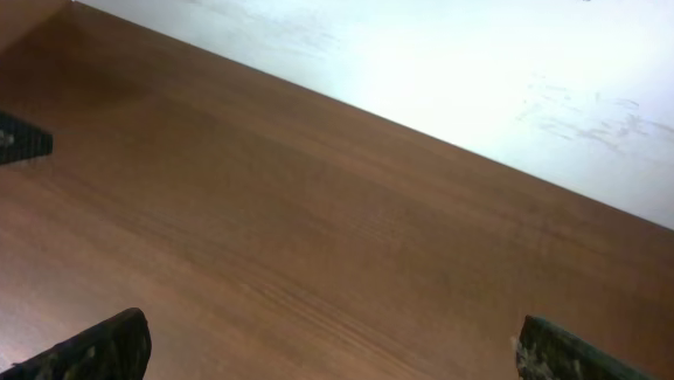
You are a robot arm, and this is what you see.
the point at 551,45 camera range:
513 millimetres
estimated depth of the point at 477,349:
557 millimetres
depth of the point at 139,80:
809 millimetres
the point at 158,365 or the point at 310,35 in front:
The point at 158,365
